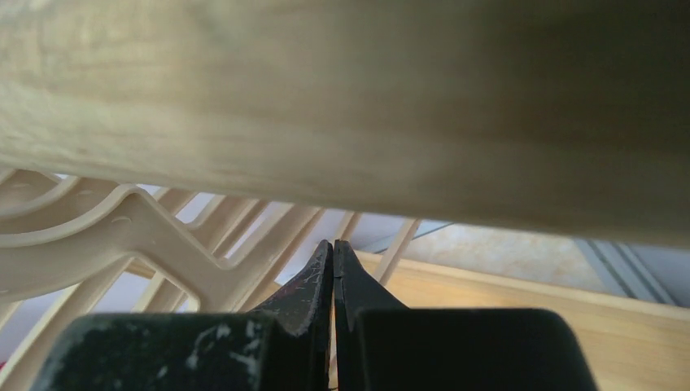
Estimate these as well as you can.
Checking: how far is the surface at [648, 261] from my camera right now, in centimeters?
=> The camera is 50.3 centimeters from the surface at [648, 261].
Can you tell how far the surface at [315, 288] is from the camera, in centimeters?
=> Its depth is about 9.2 centimeters.
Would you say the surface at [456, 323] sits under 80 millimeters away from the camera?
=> Yes.
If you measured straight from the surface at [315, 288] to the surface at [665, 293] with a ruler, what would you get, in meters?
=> My estimate is 0.616 meters.
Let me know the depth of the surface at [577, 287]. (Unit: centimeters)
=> The surface at [577, 287] sits about 50.3 centimeters away.
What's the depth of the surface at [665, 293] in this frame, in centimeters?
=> Estimated at 48.8 centimeters.
